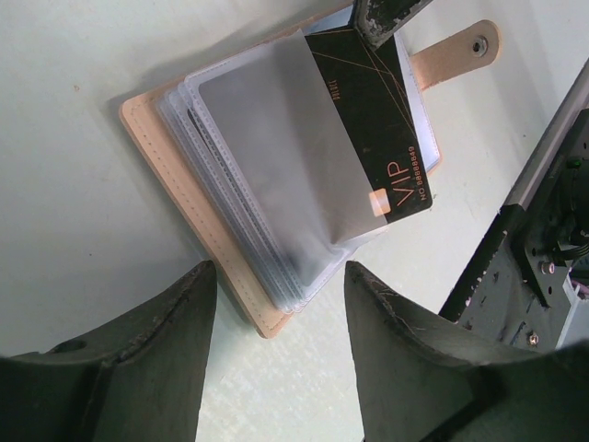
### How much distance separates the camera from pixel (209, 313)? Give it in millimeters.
131 mm

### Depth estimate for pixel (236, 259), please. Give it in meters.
0.153 m

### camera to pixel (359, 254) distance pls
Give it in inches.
8.0 in

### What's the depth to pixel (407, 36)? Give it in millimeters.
230 mm

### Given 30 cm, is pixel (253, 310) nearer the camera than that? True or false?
True

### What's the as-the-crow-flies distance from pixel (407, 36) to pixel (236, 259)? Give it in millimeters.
168 mm

